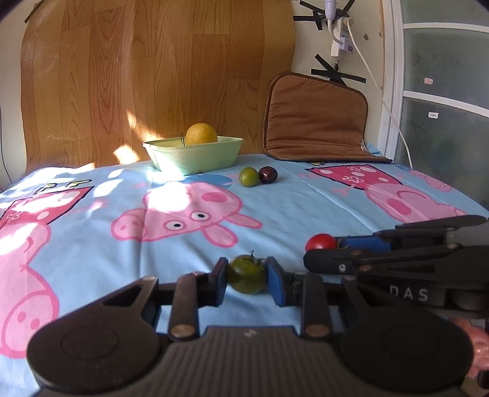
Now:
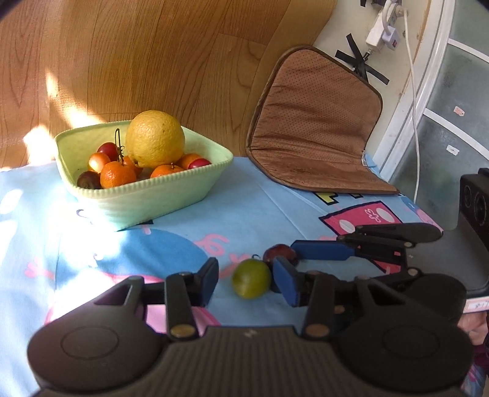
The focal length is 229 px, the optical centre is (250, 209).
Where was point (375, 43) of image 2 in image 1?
[337, 54]
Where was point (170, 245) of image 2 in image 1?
[211, 176]
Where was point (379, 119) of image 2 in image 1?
[368, 112]
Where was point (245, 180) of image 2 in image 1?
[259, 160]
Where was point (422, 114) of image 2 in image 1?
[403, 97]
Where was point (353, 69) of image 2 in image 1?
[328, 79]
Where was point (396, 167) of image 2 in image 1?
[396, 148]
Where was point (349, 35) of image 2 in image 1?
[317, 55]
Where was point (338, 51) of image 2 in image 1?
[312, 69]
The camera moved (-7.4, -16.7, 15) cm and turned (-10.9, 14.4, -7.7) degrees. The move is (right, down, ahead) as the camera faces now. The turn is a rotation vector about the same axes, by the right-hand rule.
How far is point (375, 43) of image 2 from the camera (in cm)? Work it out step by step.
Same point in image 1: (337, 54)
Lens distortion: too large to triangulate
Estimated depth ≈ 33.7 cm
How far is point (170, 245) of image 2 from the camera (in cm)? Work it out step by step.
Same point in image 1: (211, 176)
Lens distortion: small
With the camera's turn undone = (211, 176) rotated by (10.9, -14.4, 7.7) degrees = (153, 115)
Parallax in y = 115 - 245 = -130 px
Pixels from centre = 115 - 209 = -94 px
Depth = (focal length × move down - pixels from centre × move ahead) / parallax = (229 × (-16.7) - (-94) × 15) / (-130) = (-3824.3 - (-1410)) / (-130) = -2414.3 / (-130) = 18.6 cm
